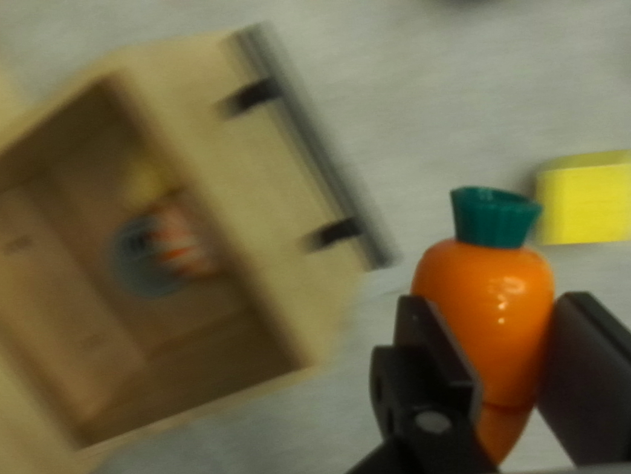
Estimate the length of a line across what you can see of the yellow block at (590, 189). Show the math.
Real span ≈ 4.4 cm
Opposite edges: (589, 154), (592, 242)
Span in pixels = sqrt((592 - 589)^2 + (242 - 154)^2) = 88 px
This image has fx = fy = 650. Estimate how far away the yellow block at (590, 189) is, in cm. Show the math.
Depth = focal length * real span / span in pixels = 650 * 4.4 / 88 = 32.5 cm
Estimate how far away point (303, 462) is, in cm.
50.7
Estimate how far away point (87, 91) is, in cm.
27.7
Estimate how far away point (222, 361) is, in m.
0.362
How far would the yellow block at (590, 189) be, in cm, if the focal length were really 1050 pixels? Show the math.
Depth = focal length * real span / span in pixels = 1050 * 4.4 / 88 = 52.5 cm
